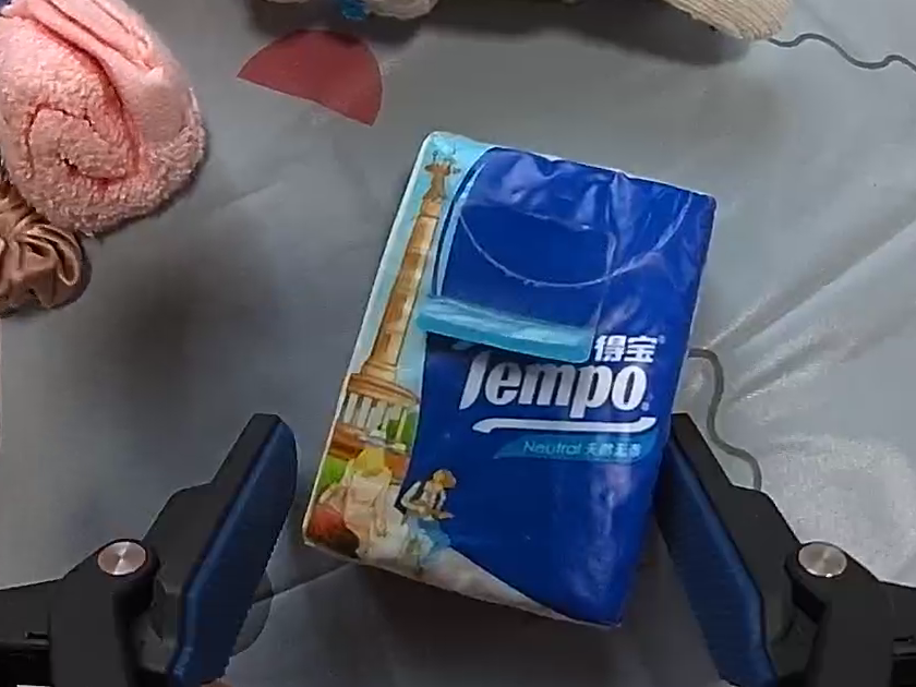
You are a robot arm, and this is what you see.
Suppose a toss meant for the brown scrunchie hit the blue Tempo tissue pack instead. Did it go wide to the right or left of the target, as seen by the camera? Right
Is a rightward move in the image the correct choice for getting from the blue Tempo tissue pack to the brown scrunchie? No
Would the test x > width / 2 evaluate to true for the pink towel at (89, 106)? No
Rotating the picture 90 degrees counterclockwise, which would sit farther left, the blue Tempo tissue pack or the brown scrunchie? The brown scrunchie
